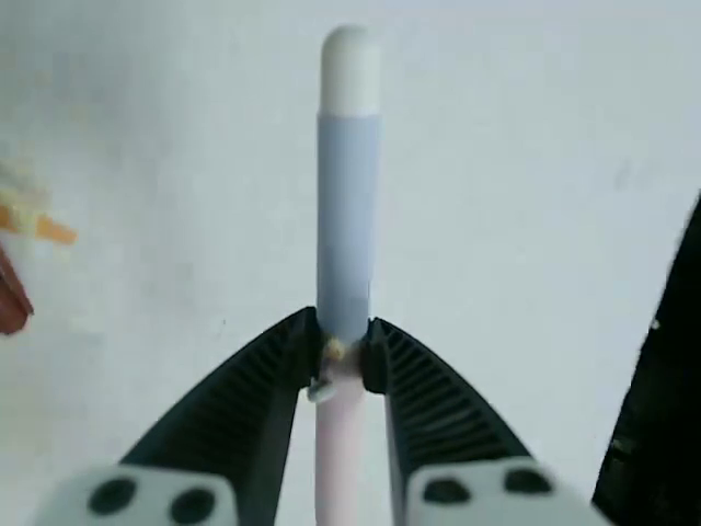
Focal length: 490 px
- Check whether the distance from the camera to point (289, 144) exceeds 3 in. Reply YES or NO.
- YES.
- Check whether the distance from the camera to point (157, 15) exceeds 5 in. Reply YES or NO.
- YES.
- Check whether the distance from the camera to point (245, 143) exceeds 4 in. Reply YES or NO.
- YES.
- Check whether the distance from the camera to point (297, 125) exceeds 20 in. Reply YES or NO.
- NO.
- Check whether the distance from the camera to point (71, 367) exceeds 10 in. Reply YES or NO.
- NO.
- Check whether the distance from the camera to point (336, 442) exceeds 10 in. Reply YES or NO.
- NO.
